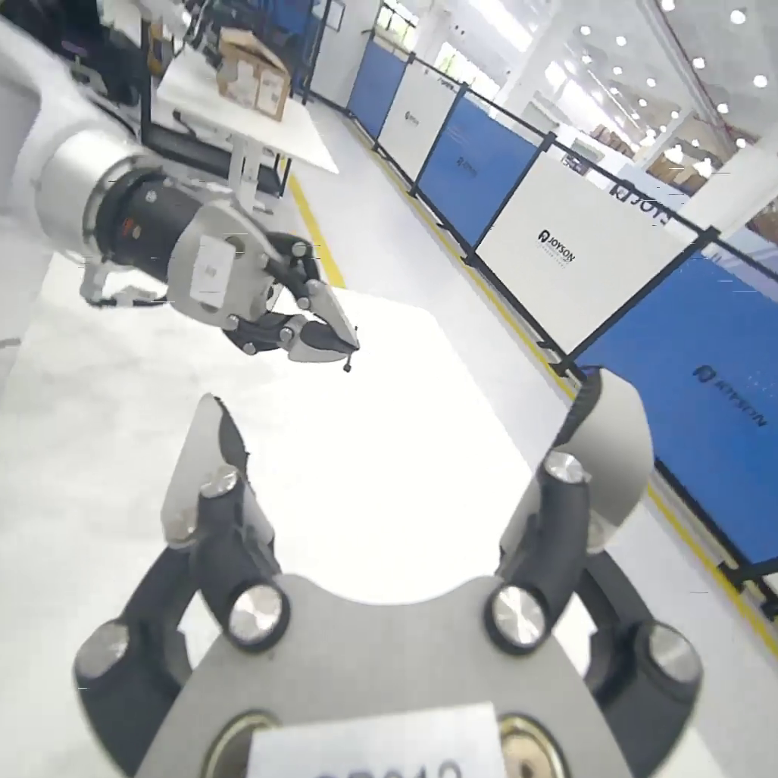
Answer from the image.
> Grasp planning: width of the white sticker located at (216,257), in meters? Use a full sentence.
The real-world width of the white sticker located at (216,257) is close to 0.02 meters.
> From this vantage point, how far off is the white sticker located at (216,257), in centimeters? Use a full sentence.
Looking through the camera, the white sticker located at (216,257) is about 20 centimeters away.
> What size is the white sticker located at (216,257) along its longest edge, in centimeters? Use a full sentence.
The object referred to as the white sticker located at (216,257) is roughly 4 centimeters long.
